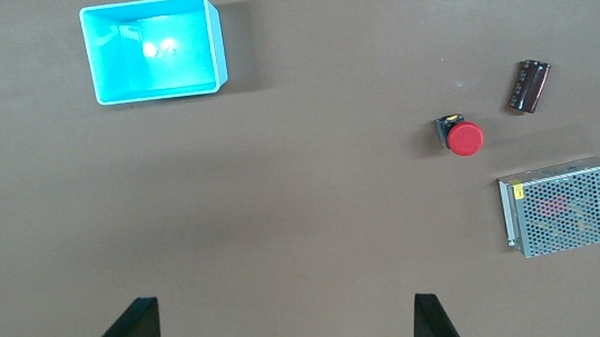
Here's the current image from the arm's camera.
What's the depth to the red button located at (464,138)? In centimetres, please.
47.6 cm

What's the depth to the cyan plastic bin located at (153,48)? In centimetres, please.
54.3 cm

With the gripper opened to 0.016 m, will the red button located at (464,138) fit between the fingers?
no

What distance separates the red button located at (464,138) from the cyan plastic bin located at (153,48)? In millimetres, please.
393 mm

